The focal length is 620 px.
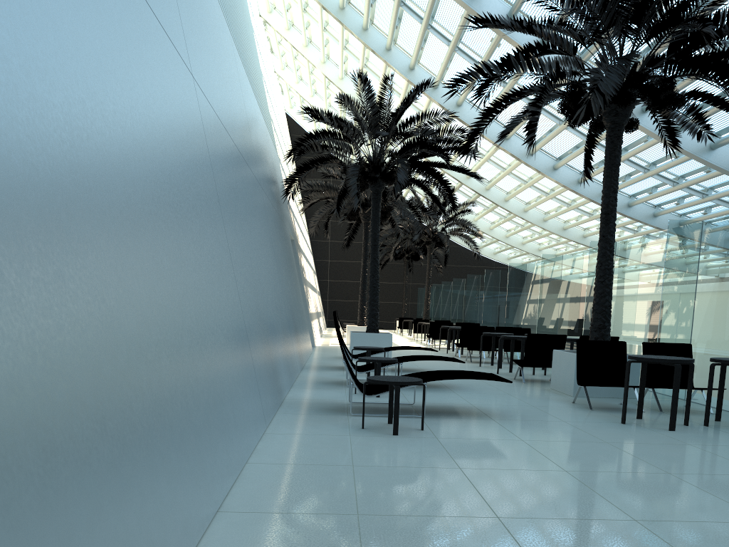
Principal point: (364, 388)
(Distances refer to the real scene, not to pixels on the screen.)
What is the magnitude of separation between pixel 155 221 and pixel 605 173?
26.7 feet

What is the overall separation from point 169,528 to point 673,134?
1146 centimetres

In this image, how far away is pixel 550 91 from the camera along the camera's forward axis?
8.62 metres

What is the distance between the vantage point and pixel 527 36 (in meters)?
14.4

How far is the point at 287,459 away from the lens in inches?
191

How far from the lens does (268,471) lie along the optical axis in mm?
4451

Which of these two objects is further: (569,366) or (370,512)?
(569,366)

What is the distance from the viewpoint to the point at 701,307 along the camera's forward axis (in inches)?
356

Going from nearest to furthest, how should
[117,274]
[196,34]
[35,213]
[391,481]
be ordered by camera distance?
[35,213], [117,274], [391,481], [196,34]

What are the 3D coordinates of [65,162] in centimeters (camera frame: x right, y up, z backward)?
(-111, 84, -229)

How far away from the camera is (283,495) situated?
12.8 ft

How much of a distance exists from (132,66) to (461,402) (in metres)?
5.77

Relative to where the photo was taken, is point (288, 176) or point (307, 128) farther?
point (307, 128)

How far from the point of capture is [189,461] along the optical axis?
3.16m

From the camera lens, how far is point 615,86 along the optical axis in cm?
770

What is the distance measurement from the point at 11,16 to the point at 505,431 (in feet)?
17.4

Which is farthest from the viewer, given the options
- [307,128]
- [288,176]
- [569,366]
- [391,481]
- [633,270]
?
[307,128]

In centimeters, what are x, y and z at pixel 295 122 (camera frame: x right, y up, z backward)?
(-426, 1636, -3807)

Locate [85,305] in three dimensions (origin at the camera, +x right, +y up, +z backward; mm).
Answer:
(-1004, 302, -2235)

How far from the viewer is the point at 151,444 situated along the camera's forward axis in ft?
8.72

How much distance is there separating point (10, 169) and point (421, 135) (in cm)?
1351

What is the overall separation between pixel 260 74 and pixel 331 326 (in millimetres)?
23054

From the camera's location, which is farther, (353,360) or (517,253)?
(517,253)
